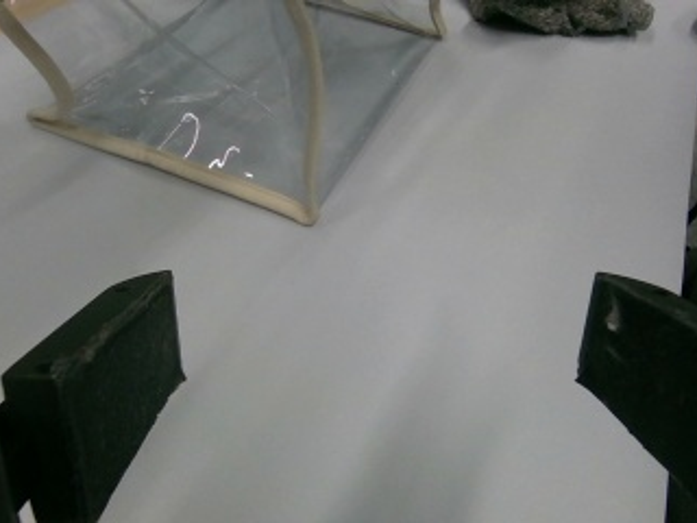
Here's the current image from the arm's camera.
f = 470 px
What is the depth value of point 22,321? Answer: 213 millimeters
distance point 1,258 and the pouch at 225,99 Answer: 171 millimeters
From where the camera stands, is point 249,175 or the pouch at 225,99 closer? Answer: point 249,175
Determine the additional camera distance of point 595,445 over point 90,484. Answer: 133 millimeters
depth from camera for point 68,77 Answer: 329 millimeters
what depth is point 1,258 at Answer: 233 millimeters
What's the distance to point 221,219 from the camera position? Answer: 260 millimeters
